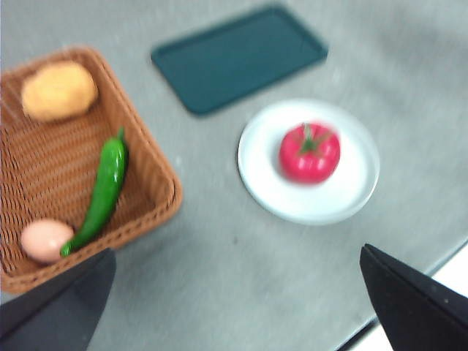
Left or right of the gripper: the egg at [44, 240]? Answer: Left.
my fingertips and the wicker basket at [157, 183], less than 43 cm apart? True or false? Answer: True.
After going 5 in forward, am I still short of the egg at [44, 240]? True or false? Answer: True.
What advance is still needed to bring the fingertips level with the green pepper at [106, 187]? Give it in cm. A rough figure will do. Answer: Approximately 25 cm.
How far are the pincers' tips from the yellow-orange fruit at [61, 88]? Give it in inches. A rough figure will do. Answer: Approximately 16 in.
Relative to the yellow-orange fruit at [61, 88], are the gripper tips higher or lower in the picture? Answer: Lower.
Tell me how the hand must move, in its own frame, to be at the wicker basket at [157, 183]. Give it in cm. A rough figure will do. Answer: Left by 10 cm / down by 7 cm / forward by 25 cm.
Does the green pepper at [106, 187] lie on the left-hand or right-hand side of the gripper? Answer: Left.
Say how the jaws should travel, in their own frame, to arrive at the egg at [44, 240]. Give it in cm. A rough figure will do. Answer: Left by 20 cm / down by 11 cm / forward by 19 cm.
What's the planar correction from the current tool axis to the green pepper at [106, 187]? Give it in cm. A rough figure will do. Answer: Left by 16 cm / down by 8 cm.
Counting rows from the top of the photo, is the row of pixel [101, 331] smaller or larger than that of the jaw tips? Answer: Larger.
